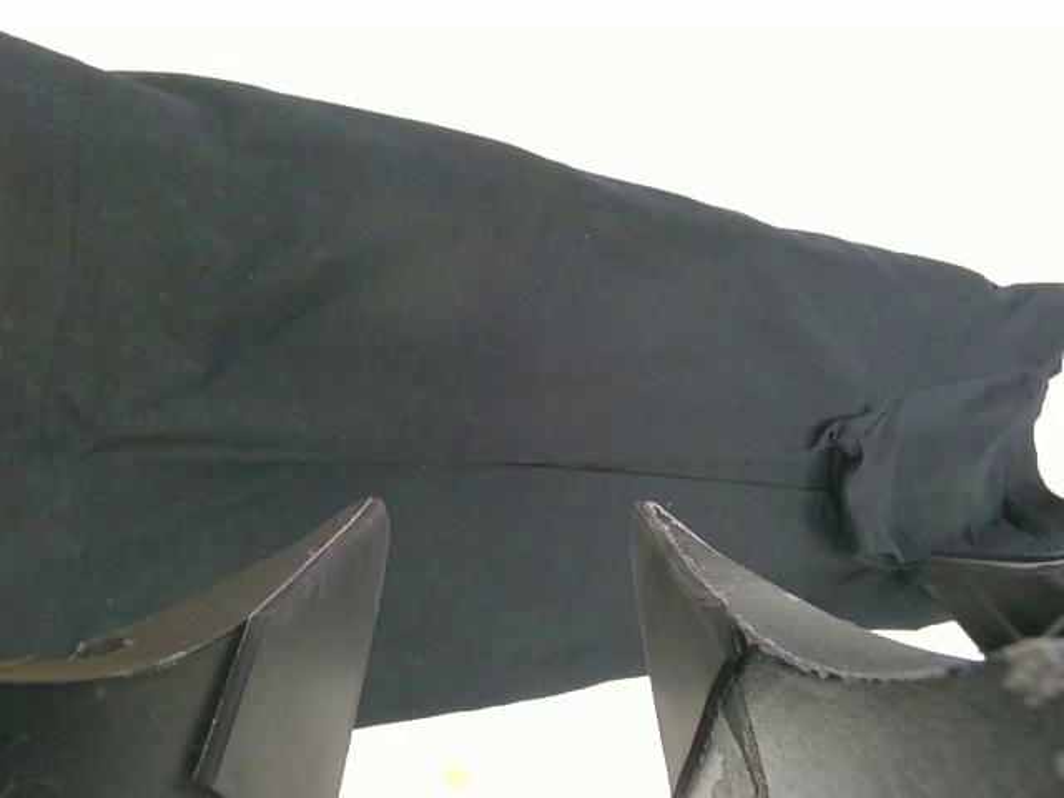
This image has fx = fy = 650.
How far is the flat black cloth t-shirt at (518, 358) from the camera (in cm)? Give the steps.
True span ≈ 24.5 cm
Edge pixels: (452, 711), (556, 163)
Apparent span = sqrt((556 - 452)^2 + (711 - 163)^2) = 558 px
Distance = focal length * true span / apparent span = 650 * 24.5 / 558 = 28.5 cm
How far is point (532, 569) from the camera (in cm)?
30.0
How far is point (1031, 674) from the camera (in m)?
0.035
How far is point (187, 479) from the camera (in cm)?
22.2
